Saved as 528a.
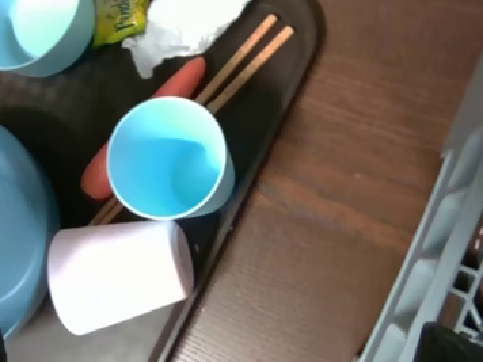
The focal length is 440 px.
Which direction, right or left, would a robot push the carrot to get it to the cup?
left
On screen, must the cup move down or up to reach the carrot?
down
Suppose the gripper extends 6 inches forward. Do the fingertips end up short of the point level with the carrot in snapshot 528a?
yes
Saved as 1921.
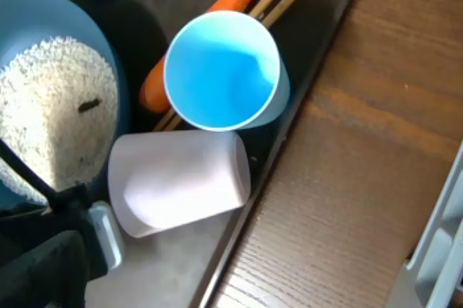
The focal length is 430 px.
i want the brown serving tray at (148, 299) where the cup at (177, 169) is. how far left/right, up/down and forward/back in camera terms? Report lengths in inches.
right 1.5 inches; up 4.5 inches; back 2.3 inches
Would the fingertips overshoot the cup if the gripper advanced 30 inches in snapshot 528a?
yes
